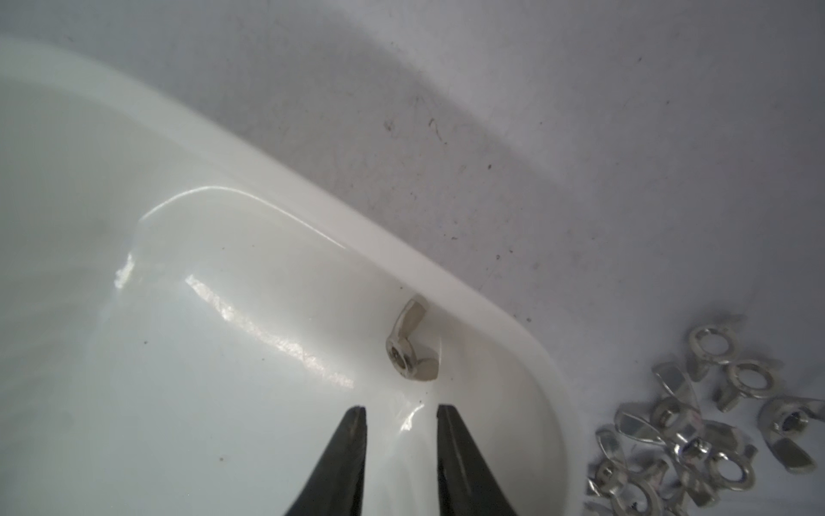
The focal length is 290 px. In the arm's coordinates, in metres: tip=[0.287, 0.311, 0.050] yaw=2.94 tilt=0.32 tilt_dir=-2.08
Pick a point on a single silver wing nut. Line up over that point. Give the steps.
Single silver wing nut: at (400, 354)
Where the gripper would land: (398, 371)
Error right in the picture ≈ 0.001 m
Error up in the picture ≈ 0.007 m
Picture right, in the arm's axes = (cos(yaw), sin(yaw)) = (cos(2.94), sin(2.94)) = (-0.980, 0.200)
Picture up, in the arm's axes = (-sin(yaw), cos(yaw)) = (-0.200, -0.980)
Move = error right × picture right + error up × picture up = 0.001 × (-0.980, 0.200) + 0.007 × (-0.200, -0.980) = (-0.002, -0.007) m
New position = tip + move = (0.287, 0.311) + (-0.002, -0.007) = (0.285, 0.304) m
Length of the move = √((-0.002)² + (-0.007)²) = 0.007 m
Lined up before moving (within 0.02 m)? 0.007 < 0.02, so yes
